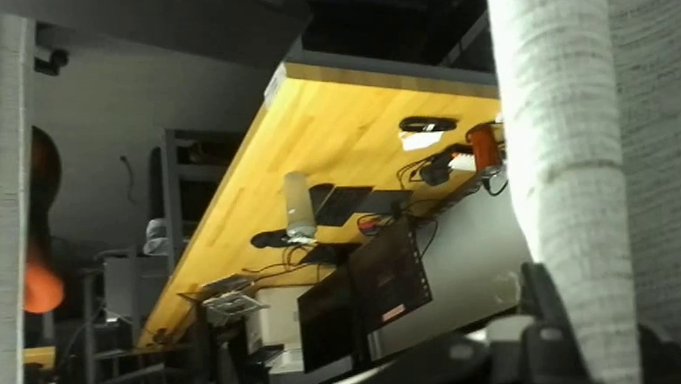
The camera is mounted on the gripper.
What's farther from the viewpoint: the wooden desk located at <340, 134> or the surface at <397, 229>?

the surface at <397, 229>

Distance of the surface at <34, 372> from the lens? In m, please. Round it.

approximately 4.23 m

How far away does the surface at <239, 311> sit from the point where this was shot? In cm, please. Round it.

approximately 319 cm

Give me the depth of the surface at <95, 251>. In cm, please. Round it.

approximately 459 cm

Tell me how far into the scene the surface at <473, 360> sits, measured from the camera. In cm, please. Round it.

approximately 12 cm

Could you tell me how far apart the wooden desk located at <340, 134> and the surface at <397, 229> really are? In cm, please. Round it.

approximately 50 cm

